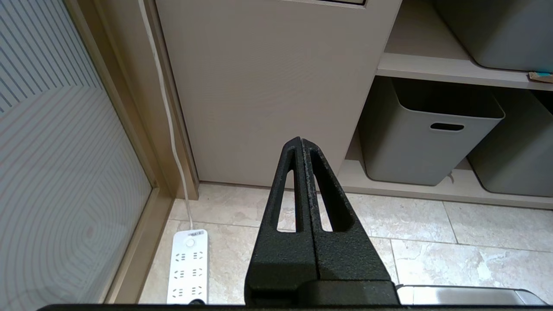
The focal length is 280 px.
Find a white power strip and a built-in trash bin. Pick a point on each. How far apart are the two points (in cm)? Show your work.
White power strip: at (189, 271), depth ≈ 70.8 cm
Built-in trash bin: at (427, 120), depth ≈ 67.8 cm
Difference across the image ≈ 69.1 cm
Depth difference = 70.8 - 67.8 = 3.0 cm
Distance = √(difference across the image² + depth difference²) = √(69.1² + 3.0²) = 69.2 cm
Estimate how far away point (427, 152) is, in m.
0.768
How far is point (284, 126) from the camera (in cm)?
68.5
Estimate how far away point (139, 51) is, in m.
0.500
